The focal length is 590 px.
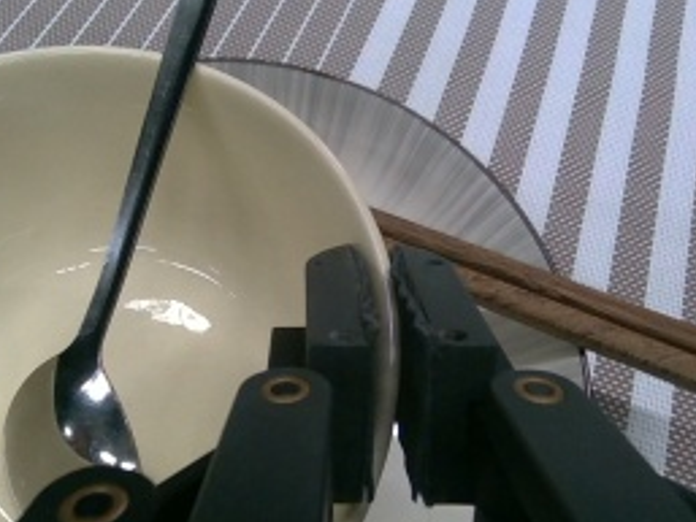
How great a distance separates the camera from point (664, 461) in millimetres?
162

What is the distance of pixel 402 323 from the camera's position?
0.09m

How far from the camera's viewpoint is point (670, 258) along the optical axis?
0.19 meters

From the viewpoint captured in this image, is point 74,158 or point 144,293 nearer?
point 74,158

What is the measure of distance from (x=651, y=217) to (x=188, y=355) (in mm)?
152

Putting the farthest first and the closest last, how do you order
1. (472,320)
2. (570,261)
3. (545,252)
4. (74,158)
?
1. (570,261)
2. (545,252)
3. (74,158)
4. (472,320)

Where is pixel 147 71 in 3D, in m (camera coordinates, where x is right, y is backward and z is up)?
(-0.036, -0.103, 0.034)

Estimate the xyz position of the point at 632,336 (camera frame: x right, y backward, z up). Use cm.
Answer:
(6.4, -13.5, -1.7)

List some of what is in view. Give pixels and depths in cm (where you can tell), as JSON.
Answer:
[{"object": "spoon", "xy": [139, 209]}, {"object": "small plate", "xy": [450, 193], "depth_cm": 16.6}]

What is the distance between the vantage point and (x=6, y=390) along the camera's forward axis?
13.2cm

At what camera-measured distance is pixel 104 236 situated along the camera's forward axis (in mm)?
142

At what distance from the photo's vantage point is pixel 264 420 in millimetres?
64

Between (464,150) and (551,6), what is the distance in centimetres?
11.4

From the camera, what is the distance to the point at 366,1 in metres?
0.23

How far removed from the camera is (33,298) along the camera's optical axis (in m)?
0.14

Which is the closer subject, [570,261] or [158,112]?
[158,112]

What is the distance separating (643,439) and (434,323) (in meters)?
0.12
